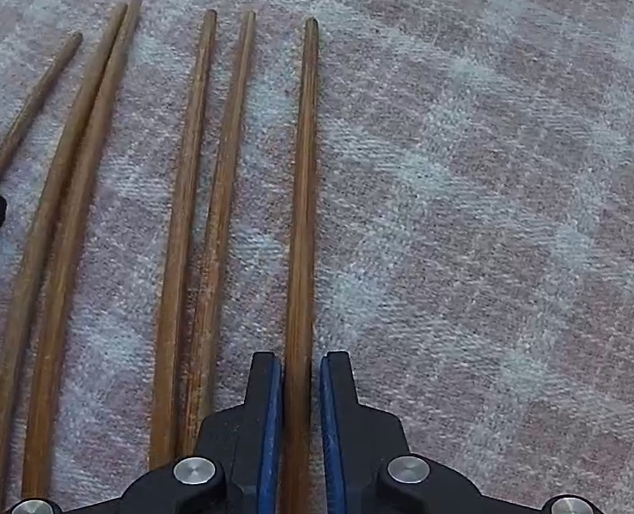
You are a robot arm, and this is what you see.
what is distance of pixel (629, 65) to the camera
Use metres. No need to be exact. Approximately 0.15 m
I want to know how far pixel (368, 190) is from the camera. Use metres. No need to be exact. Approximately 0.14 m
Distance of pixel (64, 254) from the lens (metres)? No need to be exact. Approximately 0.13 m
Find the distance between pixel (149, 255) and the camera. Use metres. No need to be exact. Approximately 0.14 m
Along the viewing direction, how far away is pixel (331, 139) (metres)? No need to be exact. Approximately 0.14 m
